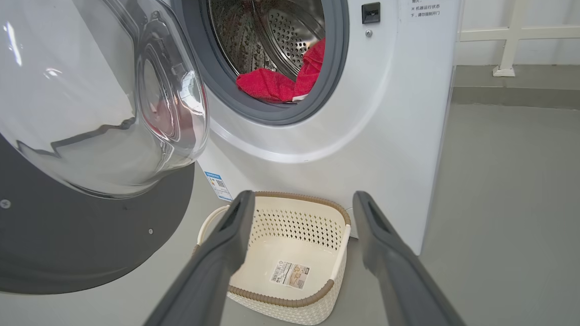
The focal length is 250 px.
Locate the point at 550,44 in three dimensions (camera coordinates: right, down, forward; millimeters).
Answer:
(949, -434, 832)

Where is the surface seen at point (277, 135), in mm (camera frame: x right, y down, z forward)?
(-26, -54, 500)

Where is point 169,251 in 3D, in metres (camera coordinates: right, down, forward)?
(-0.322, 0.238, 0.669)

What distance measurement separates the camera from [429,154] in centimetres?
34.3

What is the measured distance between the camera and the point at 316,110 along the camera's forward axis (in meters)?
0.421

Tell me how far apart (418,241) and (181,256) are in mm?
554

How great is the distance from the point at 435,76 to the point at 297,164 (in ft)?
0.922

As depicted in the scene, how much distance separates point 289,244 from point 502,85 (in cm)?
90.2

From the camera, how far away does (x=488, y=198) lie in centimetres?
56.7

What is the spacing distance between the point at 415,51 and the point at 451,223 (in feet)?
1.408

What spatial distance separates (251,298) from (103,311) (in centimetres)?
44.1

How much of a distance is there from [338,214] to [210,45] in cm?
43.0

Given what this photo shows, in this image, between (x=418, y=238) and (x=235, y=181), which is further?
(x=235, y=181)

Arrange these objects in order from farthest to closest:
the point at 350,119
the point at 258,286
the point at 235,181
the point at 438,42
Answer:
the point at 235,181, the point at 258,286, the point at 350,119, the point at 438,42

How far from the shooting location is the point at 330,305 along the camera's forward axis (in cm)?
39.4

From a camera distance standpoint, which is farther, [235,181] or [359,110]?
[235,181]

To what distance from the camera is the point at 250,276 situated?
21.51 inches

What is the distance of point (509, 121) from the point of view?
2.515ft

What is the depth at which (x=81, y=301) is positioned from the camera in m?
0.600

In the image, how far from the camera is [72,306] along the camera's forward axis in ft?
1.954

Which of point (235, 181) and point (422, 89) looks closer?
point (422, 89)

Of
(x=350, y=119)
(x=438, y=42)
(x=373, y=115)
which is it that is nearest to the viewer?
(x=438, y=42)

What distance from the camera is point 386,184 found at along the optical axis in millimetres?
413
